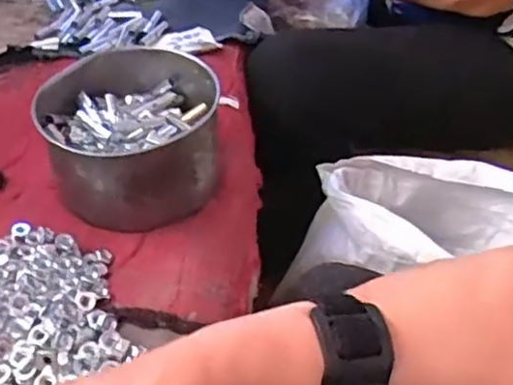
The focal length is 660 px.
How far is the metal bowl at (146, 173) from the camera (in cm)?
52.6
